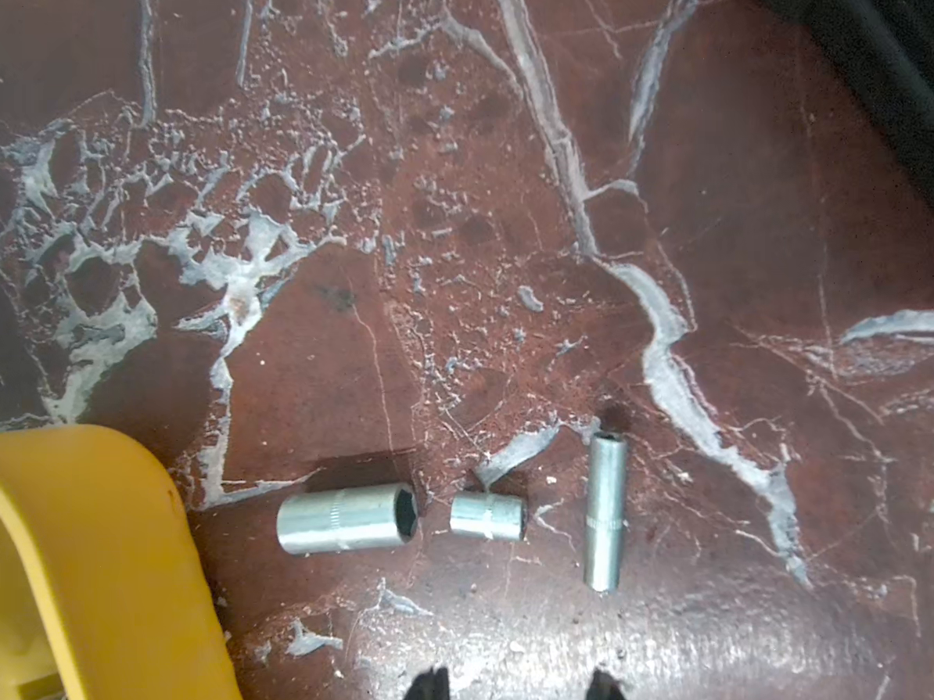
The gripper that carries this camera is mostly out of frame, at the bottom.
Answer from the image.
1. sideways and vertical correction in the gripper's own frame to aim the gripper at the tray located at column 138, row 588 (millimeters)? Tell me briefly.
Move 127mm to the left and 45mm down.
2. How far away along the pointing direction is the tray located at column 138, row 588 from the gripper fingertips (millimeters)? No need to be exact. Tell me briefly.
About 69mm, forward only.
